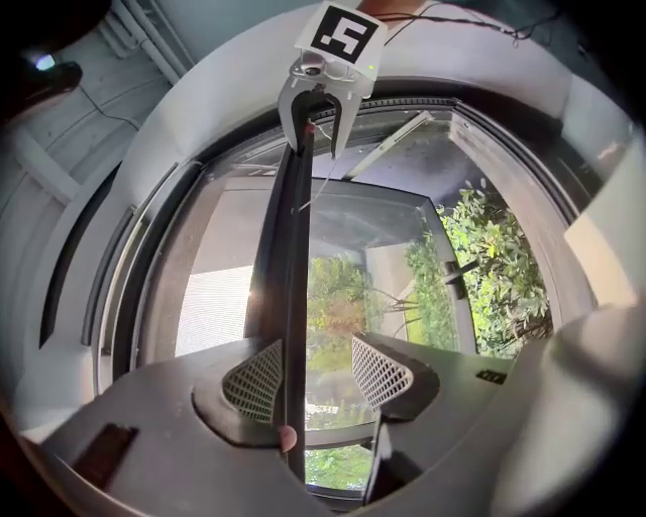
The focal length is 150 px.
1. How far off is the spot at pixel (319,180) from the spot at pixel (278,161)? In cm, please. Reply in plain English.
Straight line: 14.1 cm.
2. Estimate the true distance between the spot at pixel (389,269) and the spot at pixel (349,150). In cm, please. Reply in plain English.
Looks like 36.7 cm.
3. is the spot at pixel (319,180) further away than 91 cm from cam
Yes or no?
No.
